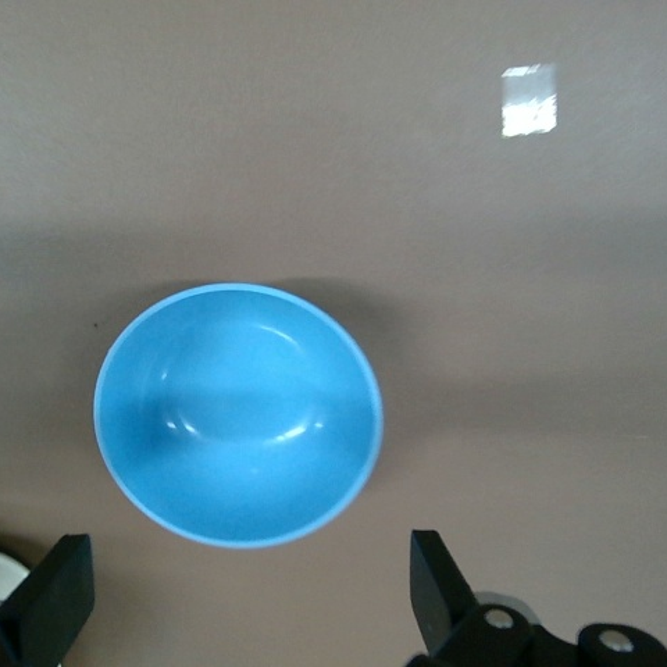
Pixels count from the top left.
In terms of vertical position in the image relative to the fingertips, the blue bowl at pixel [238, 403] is further up.
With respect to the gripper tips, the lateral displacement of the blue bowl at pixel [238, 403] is 0.018 meters to the left.
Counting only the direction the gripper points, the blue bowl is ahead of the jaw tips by 0.139 meters.
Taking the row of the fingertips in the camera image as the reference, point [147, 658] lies below it.
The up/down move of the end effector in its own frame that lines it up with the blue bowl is 0.014 meters up.
